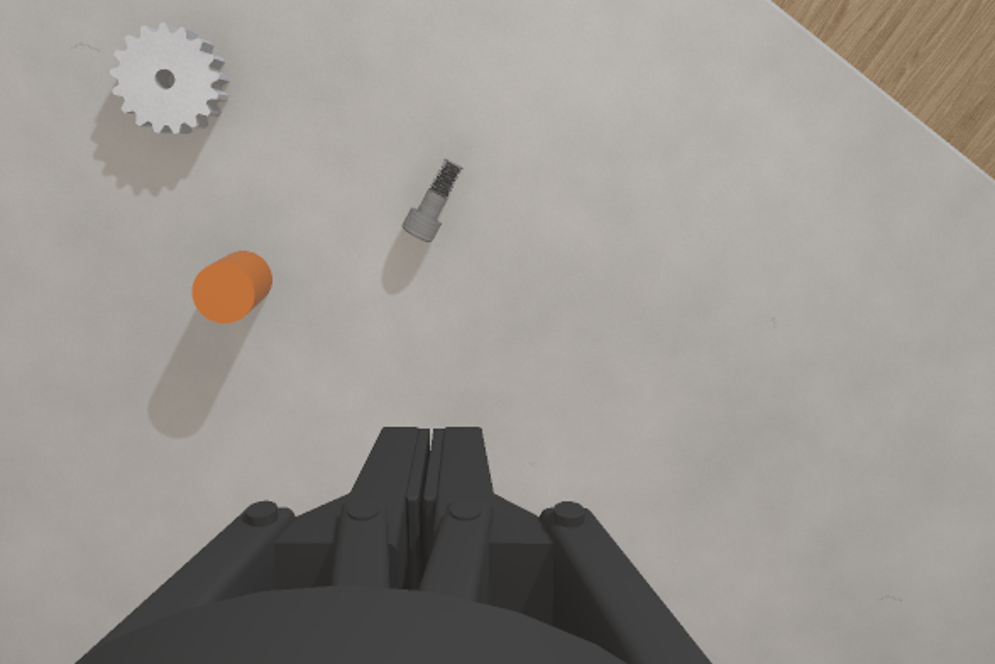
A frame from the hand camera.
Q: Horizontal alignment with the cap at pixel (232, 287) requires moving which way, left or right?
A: left
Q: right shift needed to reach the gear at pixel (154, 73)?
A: No.
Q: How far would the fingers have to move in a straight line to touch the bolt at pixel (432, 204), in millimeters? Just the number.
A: 128
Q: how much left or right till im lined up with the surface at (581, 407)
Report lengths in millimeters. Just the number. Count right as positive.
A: +48
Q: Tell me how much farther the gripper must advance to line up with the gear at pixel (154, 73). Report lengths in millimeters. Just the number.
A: 117
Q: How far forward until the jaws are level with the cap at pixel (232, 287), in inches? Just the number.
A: 4.0
